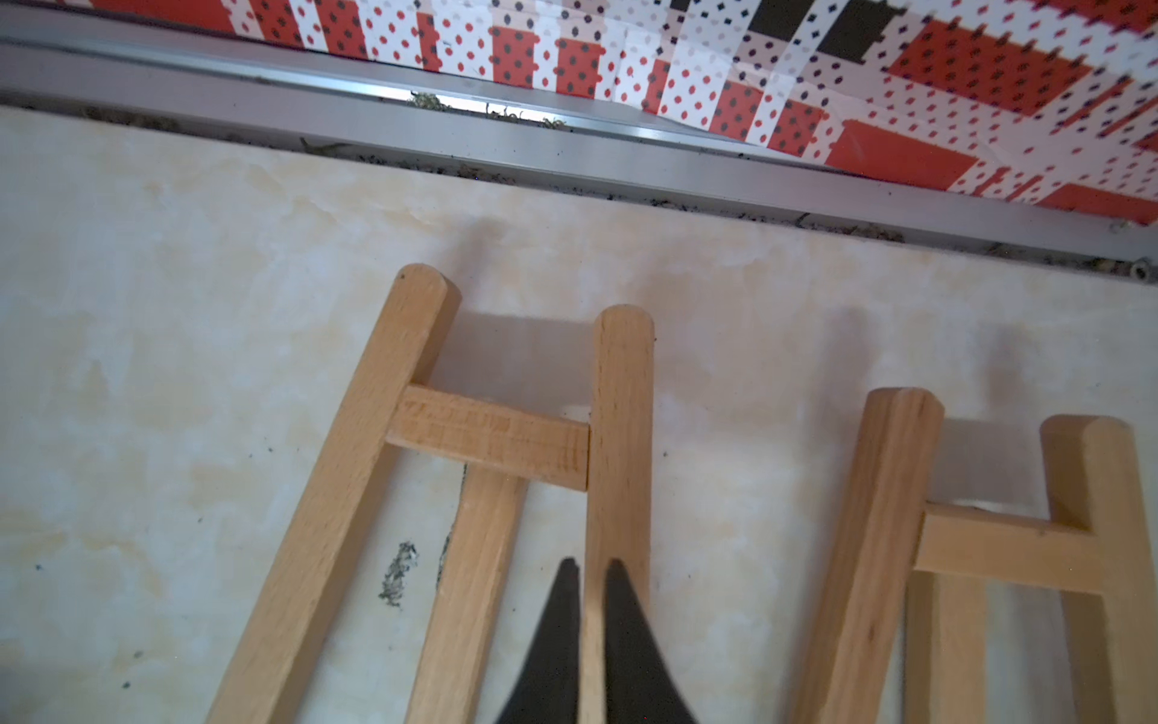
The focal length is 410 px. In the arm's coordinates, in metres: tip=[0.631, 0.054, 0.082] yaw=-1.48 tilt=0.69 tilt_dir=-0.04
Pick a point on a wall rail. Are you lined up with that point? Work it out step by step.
Wall rail: at (563, 145)
Going straight down, the gripper lands at: (585, 587)
Gap right in the picture ~ -0.004 m
Gap up in the picture ~ 0.162 m
Picture right, in the arm's axes = (cos(yaw), sin(yaw)) = (cos(-1.48), sin(-1.48)) = (0.091, -0.996)
Picture up, in the arm's axes = (-sin(yaw), cos(yaw)) = (0.996, 0.091)
Move = gap right * picture right + gap up * picture up = -0.004 * (0.091, -0.996) + 0.162 * (0.996, 0.091) = (0.161, 0.019) m
New position = tip + move = (0.631, 0.054) + (0.161, 0.019) = (0.792, 0.073) m
Distance to move = sqrt(0.161**2 + 0.019**2) = 0.162 m
Lined up (within 0.02 m)? 0.162 >= 0.02, so no
